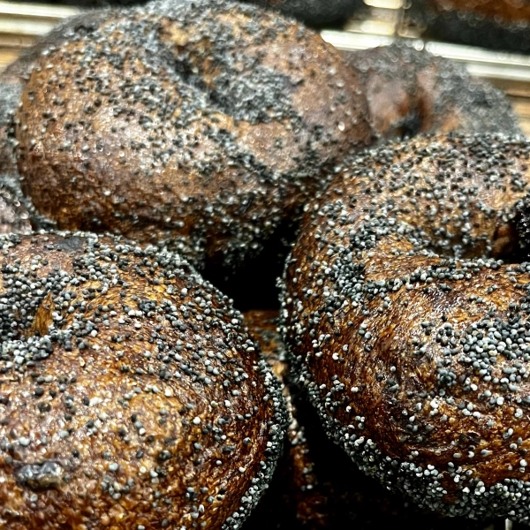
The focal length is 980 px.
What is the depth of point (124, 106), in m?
0.296
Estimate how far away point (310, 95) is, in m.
0.311
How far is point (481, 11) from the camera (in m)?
0.439
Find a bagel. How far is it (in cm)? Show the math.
Location: (427, 94)
Opposite edges: (345, 56), (517, 122)
Span in pixels = sqrt((517 - 345)^2 + (122 - 56)^2) = 184 px
Actual span ≈ 6.8 cm
Distance = focal length * actual span / span in pixels = 980 * 6.8 / 184 = 36.2 cm
